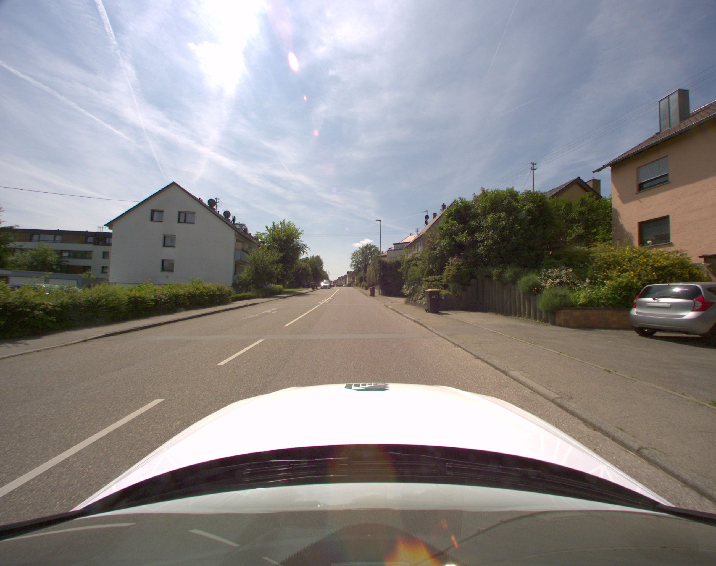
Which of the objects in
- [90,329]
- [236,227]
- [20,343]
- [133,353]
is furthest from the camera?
[236,227]

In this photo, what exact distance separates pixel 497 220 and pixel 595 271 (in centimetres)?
419

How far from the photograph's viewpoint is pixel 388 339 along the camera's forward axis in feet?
23.6

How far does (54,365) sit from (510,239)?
14460 millimetres

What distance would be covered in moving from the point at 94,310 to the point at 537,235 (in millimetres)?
17196

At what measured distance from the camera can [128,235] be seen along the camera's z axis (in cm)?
2830

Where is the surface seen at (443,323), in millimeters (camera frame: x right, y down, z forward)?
(2757, 1411, 9158)

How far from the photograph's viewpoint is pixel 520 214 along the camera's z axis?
11.9 metres

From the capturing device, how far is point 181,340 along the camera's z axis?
7408 millimetres

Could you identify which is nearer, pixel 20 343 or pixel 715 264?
pixel 20 343

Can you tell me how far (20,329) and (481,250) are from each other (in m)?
15.9

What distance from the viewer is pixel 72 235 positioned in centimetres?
5139

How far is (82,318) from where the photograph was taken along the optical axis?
868 centimetres

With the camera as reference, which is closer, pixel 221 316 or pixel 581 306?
pixel 581 306

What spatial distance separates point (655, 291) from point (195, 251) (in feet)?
112

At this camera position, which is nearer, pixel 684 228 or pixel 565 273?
pixel 565 273

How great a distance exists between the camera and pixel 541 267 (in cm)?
1154

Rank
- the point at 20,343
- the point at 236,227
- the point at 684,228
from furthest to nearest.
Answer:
the point at 236,227 > the point at 684,228 > the point at 20,343

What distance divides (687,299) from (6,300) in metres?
16.8

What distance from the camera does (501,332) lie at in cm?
734

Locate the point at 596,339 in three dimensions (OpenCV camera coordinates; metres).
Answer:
(5.74, 1.41, 6.60)

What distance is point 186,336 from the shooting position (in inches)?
311

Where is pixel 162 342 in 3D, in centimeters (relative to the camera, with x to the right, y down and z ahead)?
(-540, 161, 721)
